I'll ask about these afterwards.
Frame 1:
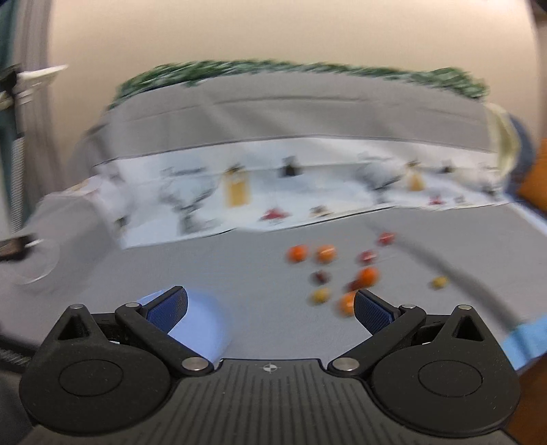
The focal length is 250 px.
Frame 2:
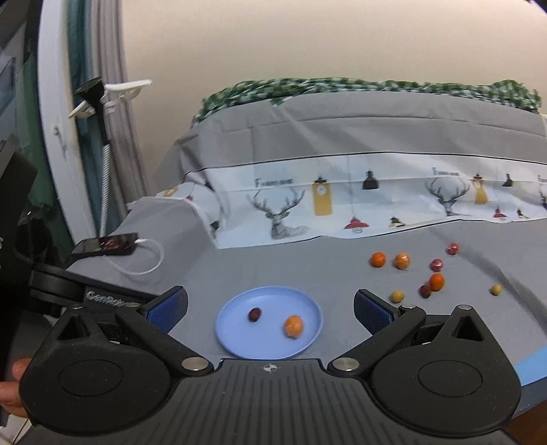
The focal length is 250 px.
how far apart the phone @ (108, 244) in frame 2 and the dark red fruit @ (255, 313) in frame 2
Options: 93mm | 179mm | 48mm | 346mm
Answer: 346mm
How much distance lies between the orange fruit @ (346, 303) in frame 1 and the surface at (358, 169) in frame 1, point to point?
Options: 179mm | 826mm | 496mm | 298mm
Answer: 496mm
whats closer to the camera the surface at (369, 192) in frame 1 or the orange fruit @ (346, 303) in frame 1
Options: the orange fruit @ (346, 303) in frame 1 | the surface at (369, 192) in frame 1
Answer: the orange fruit @ (346, 303) in frame 1
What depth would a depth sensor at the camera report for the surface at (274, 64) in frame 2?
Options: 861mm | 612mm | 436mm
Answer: 861mm
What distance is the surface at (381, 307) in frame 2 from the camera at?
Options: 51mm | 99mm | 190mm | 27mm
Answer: 99mm
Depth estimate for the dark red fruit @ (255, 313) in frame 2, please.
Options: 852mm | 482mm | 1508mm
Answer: 482mm
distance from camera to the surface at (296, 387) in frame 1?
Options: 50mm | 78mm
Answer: 50mm
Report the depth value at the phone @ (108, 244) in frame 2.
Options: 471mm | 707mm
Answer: 471mm
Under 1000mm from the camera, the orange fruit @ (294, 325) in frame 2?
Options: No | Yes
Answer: Yes
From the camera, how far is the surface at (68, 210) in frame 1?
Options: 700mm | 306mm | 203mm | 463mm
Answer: 463mm
